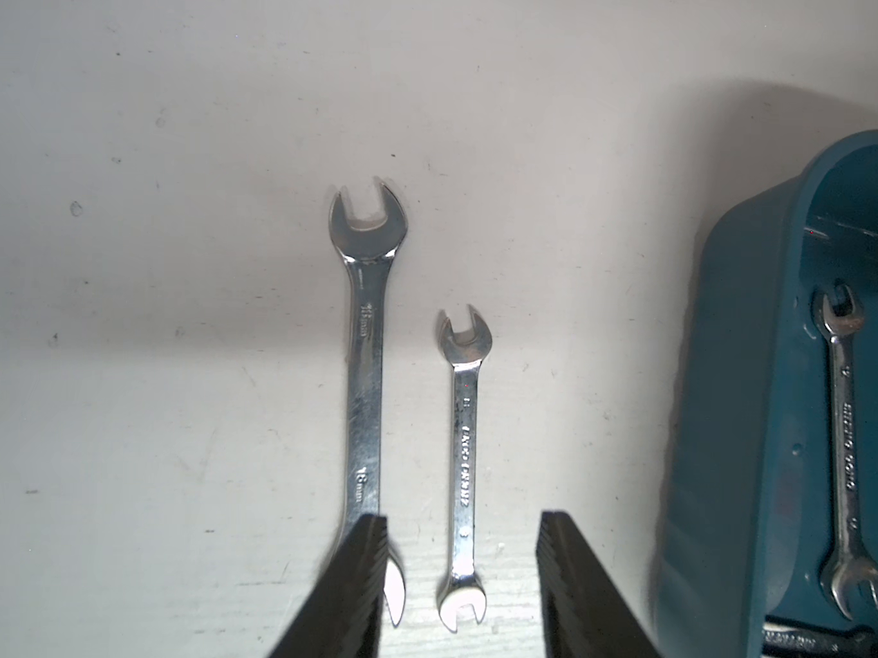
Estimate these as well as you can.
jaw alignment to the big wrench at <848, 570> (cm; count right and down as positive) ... (19, 12)
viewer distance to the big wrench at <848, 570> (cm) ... 21
